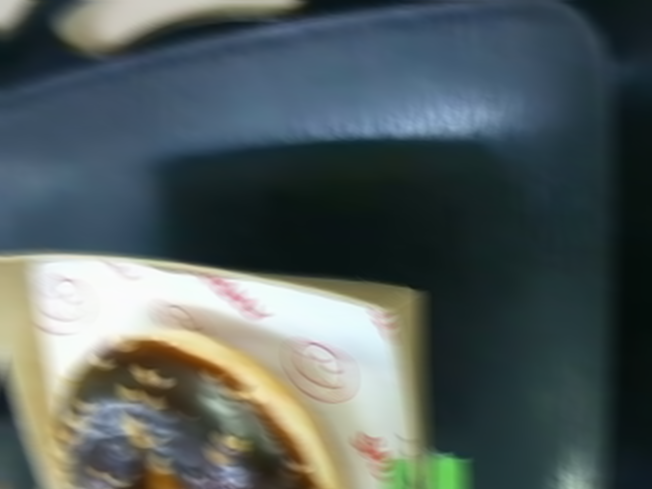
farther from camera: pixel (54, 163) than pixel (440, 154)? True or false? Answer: true
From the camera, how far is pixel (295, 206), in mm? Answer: 212 mm
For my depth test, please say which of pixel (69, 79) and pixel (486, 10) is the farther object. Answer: pixel (69, 79)
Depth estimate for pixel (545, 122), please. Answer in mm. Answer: 180 mm
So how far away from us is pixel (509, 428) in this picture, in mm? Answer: 214 mm
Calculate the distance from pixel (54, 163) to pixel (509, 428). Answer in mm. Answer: 189 mm
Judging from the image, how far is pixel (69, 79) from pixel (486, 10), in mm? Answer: 142 mm
